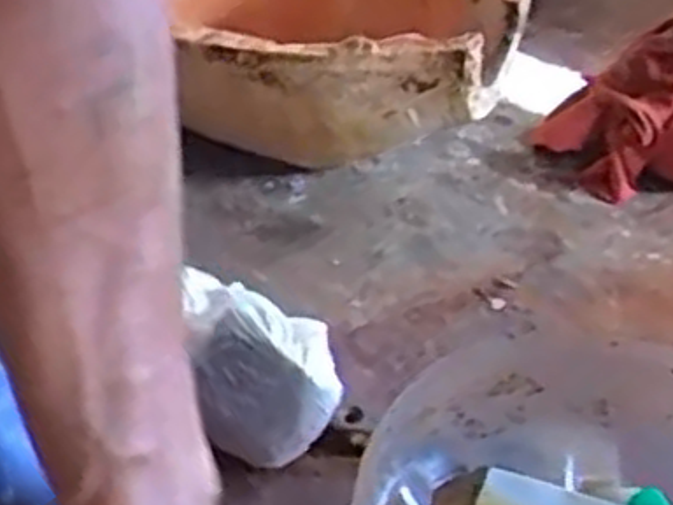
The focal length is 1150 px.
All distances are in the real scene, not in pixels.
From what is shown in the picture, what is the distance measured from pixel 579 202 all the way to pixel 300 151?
23.2 centimetres

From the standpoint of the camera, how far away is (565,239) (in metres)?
0.904

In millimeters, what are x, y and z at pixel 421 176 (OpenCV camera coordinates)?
(71, -64, 957)

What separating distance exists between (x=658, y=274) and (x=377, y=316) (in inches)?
8.86

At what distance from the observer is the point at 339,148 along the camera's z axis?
0.866 m

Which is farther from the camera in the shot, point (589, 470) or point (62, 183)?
point (589, 470)

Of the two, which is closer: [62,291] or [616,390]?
[62,291]

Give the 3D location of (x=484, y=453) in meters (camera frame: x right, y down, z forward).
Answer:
(0.086, 0.116, 0.669)

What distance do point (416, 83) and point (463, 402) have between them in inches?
10.60

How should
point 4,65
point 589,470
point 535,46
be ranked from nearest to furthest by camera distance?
point 4,65 < point 589,470 < point 535,46

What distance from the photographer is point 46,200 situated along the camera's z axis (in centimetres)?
31.0

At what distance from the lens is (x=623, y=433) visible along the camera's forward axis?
662 mm

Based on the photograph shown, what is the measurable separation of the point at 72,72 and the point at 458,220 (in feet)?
2.072

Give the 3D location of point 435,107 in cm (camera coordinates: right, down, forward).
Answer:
(7.1, -10.4, 82.6)

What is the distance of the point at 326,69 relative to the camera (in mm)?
787

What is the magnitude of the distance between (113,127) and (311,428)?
1.245ft

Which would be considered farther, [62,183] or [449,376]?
[449,376]

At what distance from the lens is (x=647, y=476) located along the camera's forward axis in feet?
2.154

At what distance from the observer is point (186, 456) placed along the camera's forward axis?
14.33 inches

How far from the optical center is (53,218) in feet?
1.029

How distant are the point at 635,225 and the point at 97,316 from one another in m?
0.667

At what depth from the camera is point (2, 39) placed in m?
0.296

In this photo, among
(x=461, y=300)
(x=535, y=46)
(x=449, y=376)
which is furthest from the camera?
(x=535, y=46)
